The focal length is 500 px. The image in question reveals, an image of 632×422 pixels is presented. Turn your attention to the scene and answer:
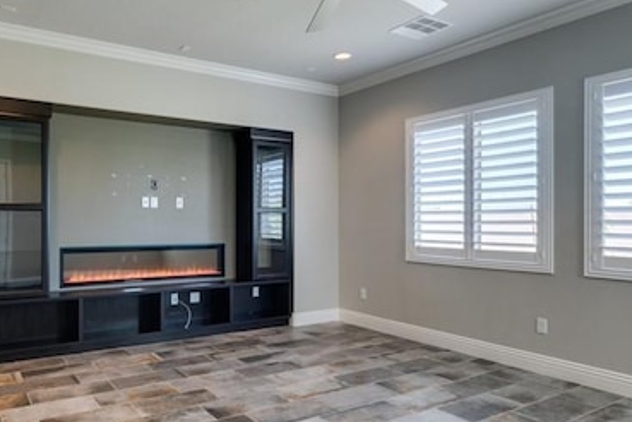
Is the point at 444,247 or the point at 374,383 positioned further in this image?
the point at 444,247

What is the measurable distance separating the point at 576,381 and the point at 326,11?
3504 millimetres

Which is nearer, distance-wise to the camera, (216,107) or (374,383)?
(374,383)

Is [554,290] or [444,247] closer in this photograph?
[554,290]

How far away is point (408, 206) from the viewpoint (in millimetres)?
5696

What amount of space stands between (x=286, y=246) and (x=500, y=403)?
121 inches

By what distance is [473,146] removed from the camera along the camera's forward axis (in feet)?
16.7

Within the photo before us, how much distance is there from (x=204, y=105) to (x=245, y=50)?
816 millimetres

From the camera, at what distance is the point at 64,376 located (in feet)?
12.8

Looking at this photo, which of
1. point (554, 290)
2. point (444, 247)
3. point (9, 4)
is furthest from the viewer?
point (444, 247)

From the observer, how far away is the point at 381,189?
6044mm

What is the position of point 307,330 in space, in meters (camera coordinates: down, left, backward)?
(1.41, 0.13, -5.90)

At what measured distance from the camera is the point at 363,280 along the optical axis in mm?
6232

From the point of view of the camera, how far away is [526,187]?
4.66 m

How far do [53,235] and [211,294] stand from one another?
1.86 metres

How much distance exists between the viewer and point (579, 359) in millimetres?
4291

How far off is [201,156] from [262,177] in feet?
2.61

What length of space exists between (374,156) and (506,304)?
7.47ft

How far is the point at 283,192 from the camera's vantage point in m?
6.11

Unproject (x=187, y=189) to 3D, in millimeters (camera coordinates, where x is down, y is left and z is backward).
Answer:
(-256, 1559, -5835)

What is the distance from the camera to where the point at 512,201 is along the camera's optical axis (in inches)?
188

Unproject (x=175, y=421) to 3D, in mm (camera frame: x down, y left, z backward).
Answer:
(1360, 918, -3120)

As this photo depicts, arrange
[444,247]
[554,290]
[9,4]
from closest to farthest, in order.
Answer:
1. [9,4]
2. [554,290]
3. [444,247]
